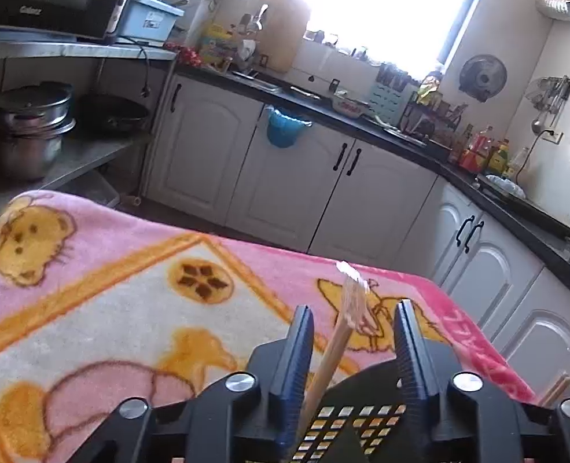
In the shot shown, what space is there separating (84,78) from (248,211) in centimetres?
96.3

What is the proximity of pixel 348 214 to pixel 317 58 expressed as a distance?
0.929 metres

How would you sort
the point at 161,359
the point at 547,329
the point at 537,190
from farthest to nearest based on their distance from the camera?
the point at 537,190 → the point at 547,329 → the point at 161,359

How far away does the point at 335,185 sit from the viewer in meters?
1.513

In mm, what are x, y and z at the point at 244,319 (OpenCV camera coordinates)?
(-51, 105, 421)

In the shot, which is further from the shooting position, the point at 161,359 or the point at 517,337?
the point at 517,337

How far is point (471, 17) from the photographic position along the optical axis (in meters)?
1.614

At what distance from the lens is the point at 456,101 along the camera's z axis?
1803 millimetres

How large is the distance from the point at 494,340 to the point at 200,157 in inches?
51.48

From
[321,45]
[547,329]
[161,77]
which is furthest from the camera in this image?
[321,45]

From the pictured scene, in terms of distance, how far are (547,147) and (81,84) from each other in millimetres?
2248

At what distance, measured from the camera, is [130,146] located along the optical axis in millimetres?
1231

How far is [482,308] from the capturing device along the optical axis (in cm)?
93.3

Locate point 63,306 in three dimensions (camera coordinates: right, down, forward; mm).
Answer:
(-244, 78, 327)

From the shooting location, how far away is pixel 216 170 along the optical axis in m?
1.518

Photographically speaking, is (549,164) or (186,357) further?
(549,164)

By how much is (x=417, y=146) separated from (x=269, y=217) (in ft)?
2.500

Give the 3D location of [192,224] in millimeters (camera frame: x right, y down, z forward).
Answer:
(-423, -33, 1591)

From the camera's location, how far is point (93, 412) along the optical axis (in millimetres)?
241

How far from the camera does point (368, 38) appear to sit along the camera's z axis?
181.2 cm

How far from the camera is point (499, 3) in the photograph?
155.1 cm

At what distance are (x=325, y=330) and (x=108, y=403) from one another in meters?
0.289

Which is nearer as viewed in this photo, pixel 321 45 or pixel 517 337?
pixel 517 337
